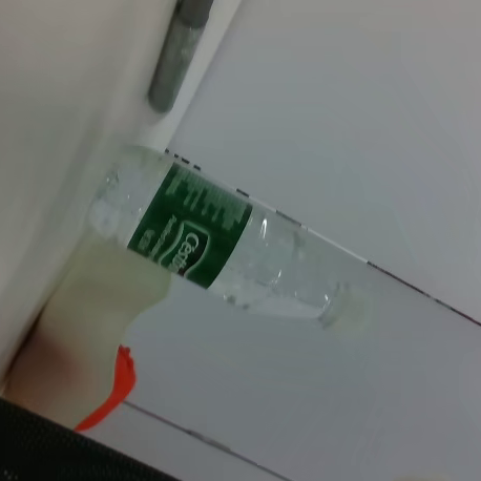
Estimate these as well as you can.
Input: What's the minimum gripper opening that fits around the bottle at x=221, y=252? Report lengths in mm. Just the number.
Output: 59
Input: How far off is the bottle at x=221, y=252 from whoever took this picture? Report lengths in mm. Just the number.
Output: 357
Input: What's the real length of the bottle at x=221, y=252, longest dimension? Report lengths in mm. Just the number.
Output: 169
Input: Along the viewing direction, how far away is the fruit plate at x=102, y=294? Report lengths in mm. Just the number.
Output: 384
